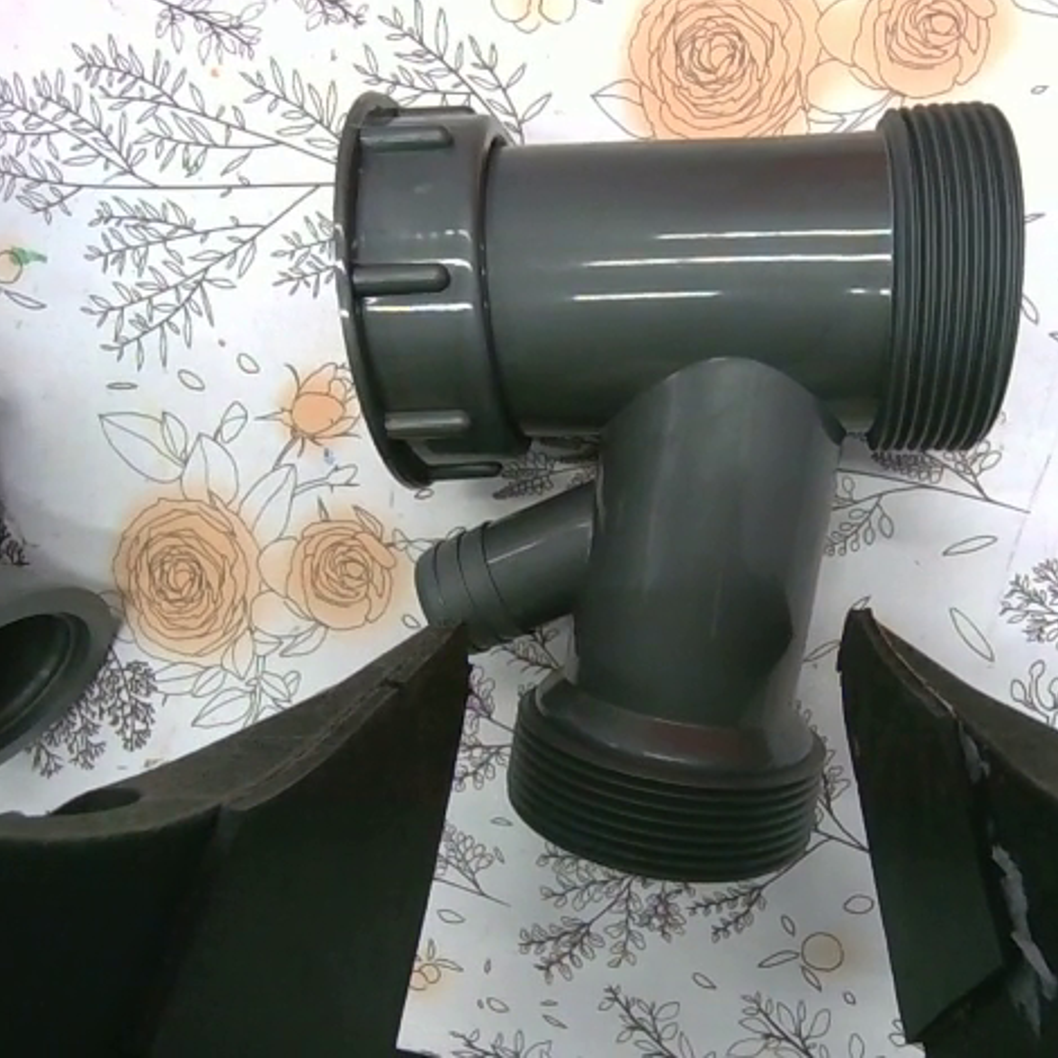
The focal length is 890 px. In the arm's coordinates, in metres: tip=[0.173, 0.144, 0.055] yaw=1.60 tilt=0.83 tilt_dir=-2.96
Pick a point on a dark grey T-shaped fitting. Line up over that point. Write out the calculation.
Dark grey T-shaped fitting: pixel (685, 273)
Spot straight below the gripper: (654, 641)
Gap right in the picture ≈ 0.007 m
Gap up in the picture ≈ 0.059 m
Picture right, in the arm's axes = (cos(yaw), sin(yaw)) = (cos(1.60), sin(1.60)) = (-0.029, 1.000)
Picture up, in the arm's axes = (-sin(yaw), cos(yaw)) = (-1.000, -0.029)
Move = gap right * picture right + gap up * picture up = 0.007 * (-0.029, 1.000) + 0.059 * (-1.000, -0.029) = (-0.059, 0.005) m
Target = tip + move = (0.173, 0.144) + (-0.059, 0.005) = (0.114, 0.149) m
Distance to move = sqrt((-0.059)^2 + 0.005^2) = 0.059 m
Lined up before moving (within 0.02 m)? 0.059 >= 0.02, so no
